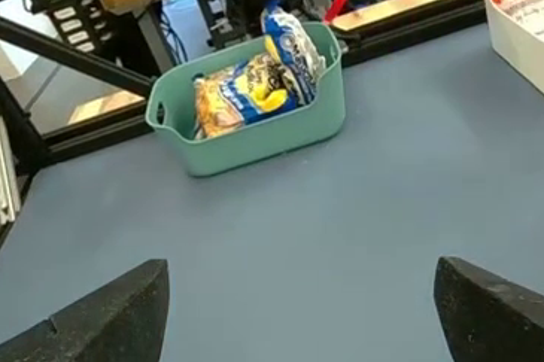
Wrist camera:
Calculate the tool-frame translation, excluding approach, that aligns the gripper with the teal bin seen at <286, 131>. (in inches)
0.4 in to the right, 1.9 in down

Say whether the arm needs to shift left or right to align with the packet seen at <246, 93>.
left

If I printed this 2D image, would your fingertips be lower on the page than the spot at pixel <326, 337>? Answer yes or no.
no

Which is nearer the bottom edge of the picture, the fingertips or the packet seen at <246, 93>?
the fingertips

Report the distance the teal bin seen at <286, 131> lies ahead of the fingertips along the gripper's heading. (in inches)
15.0 in

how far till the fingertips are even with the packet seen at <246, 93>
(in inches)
15.5 in

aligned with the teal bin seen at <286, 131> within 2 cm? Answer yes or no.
no

